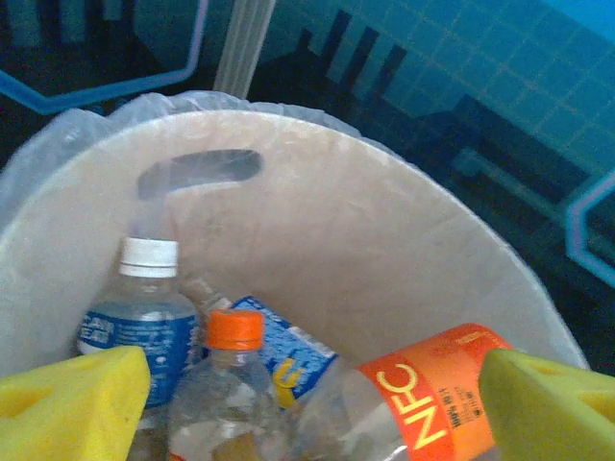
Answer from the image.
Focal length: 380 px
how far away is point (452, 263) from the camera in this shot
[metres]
0.258 metres or so.
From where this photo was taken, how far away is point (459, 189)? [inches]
Somewhere near 20.4 inches.
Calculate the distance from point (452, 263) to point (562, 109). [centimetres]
They're about 29.1 centimetres apart.
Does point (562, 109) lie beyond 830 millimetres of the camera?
Nope.
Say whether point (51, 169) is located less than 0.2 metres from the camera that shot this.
Yep.
